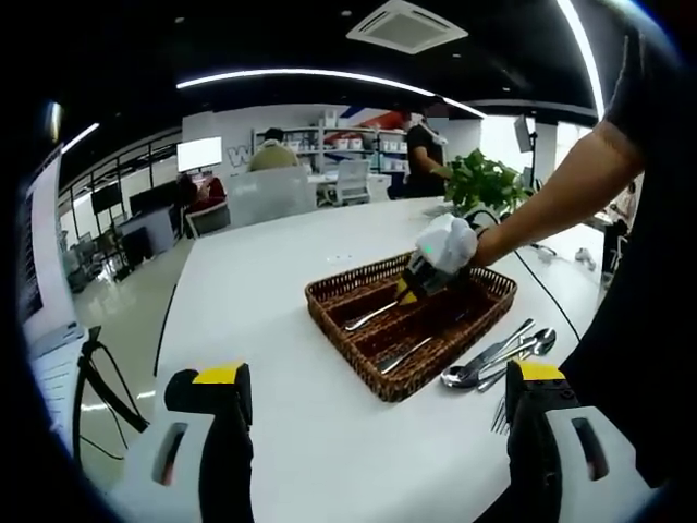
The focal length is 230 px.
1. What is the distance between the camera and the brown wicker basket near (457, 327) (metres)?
0.366 m
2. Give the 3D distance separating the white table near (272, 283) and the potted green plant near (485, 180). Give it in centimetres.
74.3 cm
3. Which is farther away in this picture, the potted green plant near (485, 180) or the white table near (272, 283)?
the potted green plant
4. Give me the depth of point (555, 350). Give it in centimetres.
28.8 cm
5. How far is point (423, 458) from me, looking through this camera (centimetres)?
17.8 cm
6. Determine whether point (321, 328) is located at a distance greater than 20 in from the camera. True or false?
false
